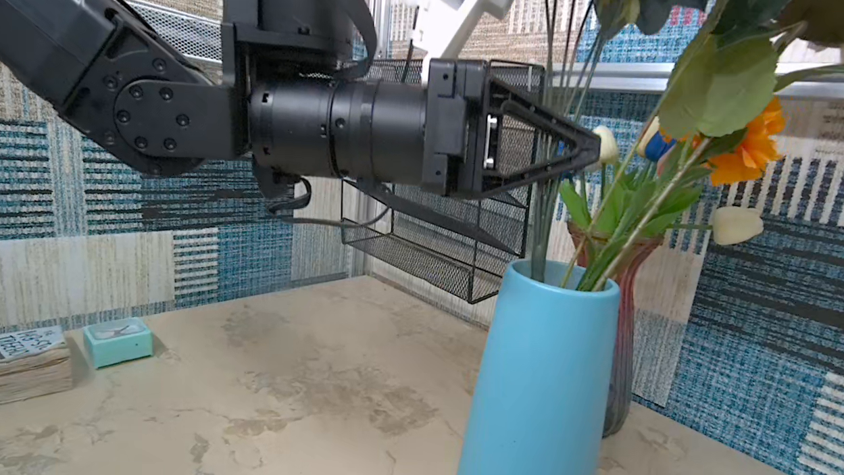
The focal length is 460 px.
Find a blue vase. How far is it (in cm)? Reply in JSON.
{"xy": [528, 466], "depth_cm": 27.8}
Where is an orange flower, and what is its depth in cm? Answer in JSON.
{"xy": [744, 165], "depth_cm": 29.1}
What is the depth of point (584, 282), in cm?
30.7
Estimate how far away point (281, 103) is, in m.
0.261
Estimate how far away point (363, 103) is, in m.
0.258
